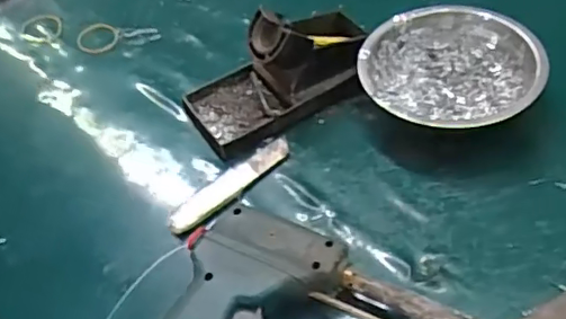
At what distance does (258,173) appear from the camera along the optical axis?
44.6 centimetres

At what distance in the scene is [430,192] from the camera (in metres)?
0.421

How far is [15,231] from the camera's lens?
1.434 feet

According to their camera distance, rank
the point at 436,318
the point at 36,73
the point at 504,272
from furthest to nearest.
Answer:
the point at 36,73, the point at 504,272, the point at 436,318

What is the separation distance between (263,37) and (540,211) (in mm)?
224

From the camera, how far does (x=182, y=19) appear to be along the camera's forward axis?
583 millimetres

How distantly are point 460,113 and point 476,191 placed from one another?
63 mm

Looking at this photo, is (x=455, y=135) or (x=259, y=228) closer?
(x=259, y=228)

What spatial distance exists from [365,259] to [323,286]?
4.1 centimetres

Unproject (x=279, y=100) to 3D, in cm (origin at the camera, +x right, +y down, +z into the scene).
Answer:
(-0.3, -4.5, 48.8)

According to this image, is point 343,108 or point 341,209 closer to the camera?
point 341,209

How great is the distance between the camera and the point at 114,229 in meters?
0.435

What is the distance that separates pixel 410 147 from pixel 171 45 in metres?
0.235

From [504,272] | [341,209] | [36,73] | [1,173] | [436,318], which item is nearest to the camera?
[436,318]

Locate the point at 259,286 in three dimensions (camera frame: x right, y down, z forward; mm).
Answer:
(-13, 71, 359)

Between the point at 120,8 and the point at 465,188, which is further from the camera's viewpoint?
the point at 120,8

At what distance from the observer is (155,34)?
57.4 cm

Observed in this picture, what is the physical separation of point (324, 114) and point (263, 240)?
0.139m

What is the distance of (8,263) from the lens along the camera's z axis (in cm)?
41.8

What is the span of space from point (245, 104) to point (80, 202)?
14.1 cm

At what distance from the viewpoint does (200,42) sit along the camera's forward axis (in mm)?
556

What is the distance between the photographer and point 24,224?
0.439 metres

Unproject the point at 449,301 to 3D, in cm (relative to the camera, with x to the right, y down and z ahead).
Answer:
(9.7, 8.2, 36.9)
